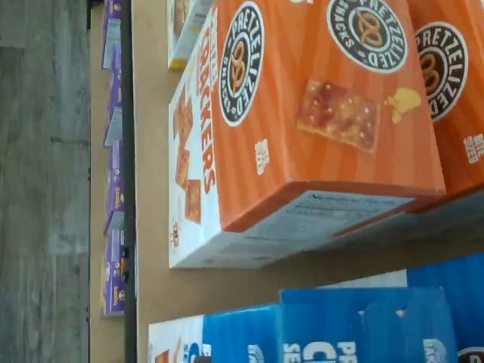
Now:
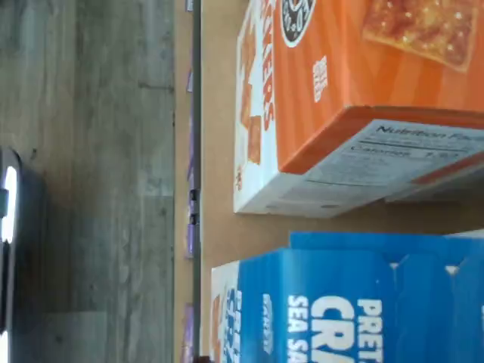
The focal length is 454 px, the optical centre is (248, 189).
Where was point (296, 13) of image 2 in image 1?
[235, 99]
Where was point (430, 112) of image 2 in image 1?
[350, 184]
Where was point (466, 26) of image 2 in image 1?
[373, 119]
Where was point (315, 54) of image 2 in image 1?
[256, 135]
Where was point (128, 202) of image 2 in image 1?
[38, 261]
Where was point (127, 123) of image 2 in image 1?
[38, 178]
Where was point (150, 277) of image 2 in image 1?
[63, 341]
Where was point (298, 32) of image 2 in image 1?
[238, 115]
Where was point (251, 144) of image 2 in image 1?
[189, 204]
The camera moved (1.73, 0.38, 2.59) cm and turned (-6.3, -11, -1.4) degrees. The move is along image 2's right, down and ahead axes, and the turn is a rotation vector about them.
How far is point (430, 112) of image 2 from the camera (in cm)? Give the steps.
In image 1: (350, 184)
Lens distortion: small
Corrected for the turn = (350, 184) rotated by (6.3, 11, 1.4) degrees = (449, 135)
Disparity in y = 135 - 112 = 23 px
Pixels from centre = 135 - 189 = -54 px
Depth = (focal length * move down - pixels from centre * move ahead) / disparity = (454 * 0.38 - (-54) * 2.59) / 23 = (172.52 - (-139.86)) / 23 = 312.38 / 23 = 13.6 cm
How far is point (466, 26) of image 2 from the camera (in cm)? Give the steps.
In image 1: (373, 119)
Lens distortion: small
Corrected for the turn = (373, 119) rotated by (6.3, 11, 1.4) degrees = (480, 64)
Disparity in y = 64 - 26 = 38 px
Pixels from centre = 64 - 189 = -125 px
Depth = (focal length * move down - pixels from centre * move ahead) / disparity = (454 * 0.38 - (-125) * 2.59) / 38 = (172.52 - (-323.75)) / 38 = 496.27 / 38 = 13.1 cm
